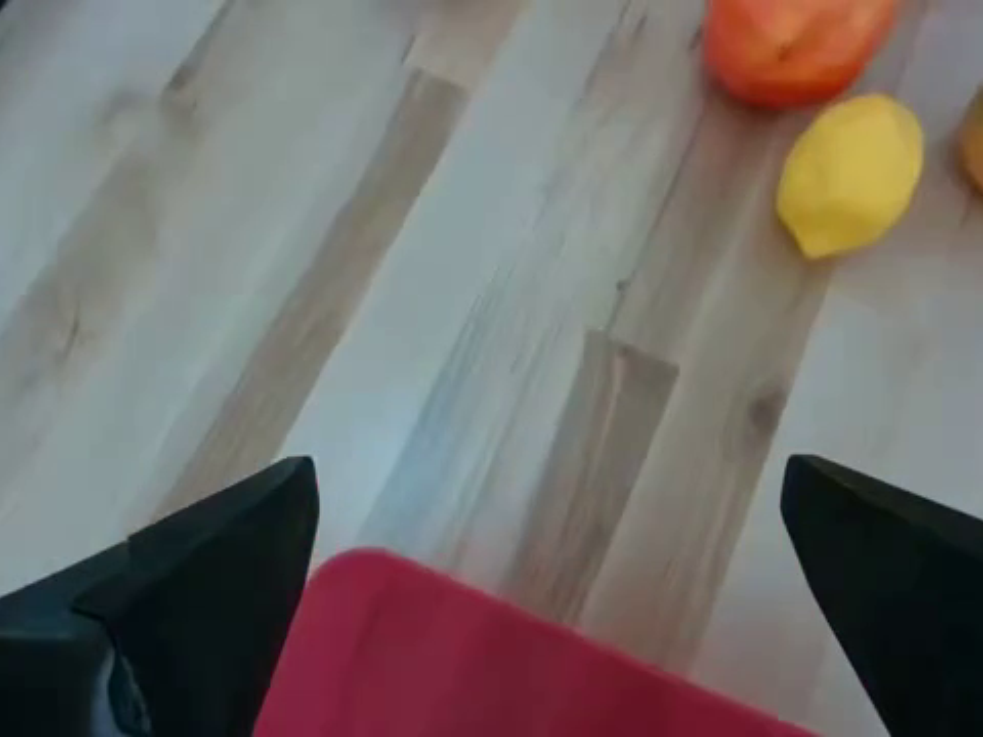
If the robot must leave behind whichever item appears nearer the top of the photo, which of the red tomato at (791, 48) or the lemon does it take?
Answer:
the lemon
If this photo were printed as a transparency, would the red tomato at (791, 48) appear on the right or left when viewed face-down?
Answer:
left
